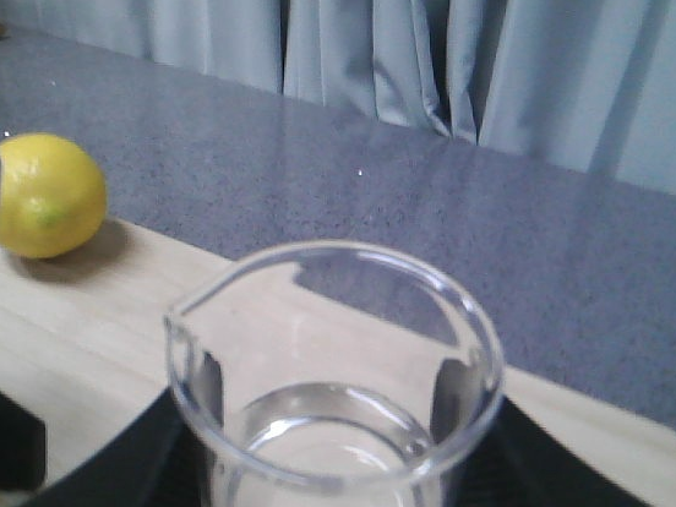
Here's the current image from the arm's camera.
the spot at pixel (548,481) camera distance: 3.0 inches
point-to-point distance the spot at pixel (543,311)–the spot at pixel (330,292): 10.3 inches
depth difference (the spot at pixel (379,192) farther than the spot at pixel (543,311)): 4.8 inches
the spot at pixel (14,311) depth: 11.8 inches
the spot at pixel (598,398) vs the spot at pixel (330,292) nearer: the spot at pixel (330,292)
